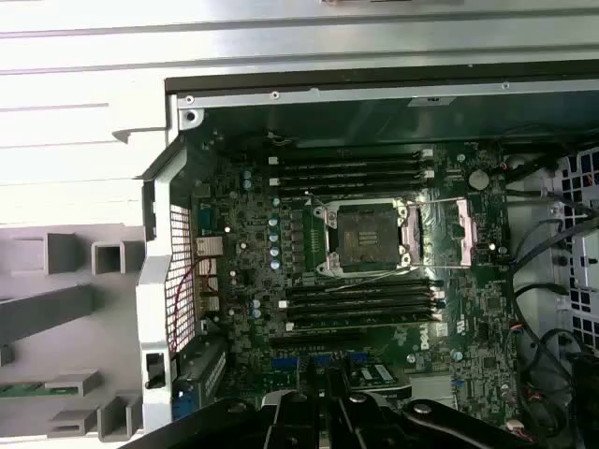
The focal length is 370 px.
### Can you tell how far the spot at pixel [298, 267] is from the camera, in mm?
Depth: 358 mm.

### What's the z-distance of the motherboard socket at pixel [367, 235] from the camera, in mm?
I'd estimate 362 mm.

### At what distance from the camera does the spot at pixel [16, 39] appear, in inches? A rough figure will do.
The depth is 15 in.

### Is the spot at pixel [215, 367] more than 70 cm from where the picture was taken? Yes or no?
No.

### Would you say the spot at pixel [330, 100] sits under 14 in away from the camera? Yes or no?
Yes.

